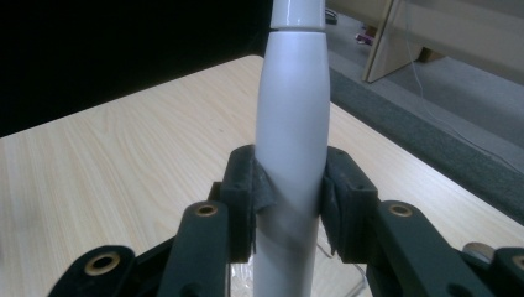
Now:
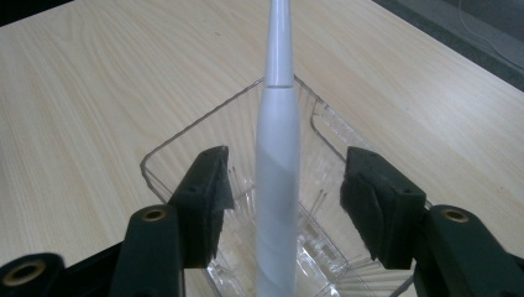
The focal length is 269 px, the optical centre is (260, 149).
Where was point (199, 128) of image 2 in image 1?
hidden
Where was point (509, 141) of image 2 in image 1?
[443, 219]
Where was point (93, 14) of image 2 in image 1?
[124, 112]
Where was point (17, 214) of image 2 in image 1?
[54, 276]
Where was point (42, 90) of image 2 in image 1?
[81, 172]
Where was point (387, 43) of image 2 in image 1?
[350, 140]
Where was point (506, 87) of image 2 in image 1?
[438, 176]
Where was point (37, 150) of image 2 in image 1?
[74, 221]
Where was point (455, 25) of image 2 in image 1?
[421, 111]
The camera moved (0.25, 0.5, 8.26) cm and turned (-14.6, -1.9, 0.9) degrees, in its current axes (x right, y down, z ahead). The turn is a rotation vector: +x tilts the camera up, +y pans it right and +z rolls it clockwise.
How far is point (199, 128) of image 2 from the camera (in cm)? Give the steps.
Same point in image 1: hidden, so can't triangulate
Depth ≈ 13.7 cm
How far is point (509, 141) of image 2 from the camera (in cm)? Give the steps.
Same point in image 1: (443, 219)
Lens distortion: small
With the camera's turn undone = (443, 219) rotated by (14.6, 1.9, -0.9) degrees = (451, 147)
Shift in x = 451 − 509 = -58 px
Pixels from centre = 451 − 260 = 191 px
Depth = (focal length × move right − pixels from centre × move ahead) / shift = (269 × 0.25 − 191 × 8.26) / (-58) = (67.25 − 1577.66) / (-58) = -1510.41 / (-58) = 26.0 cm
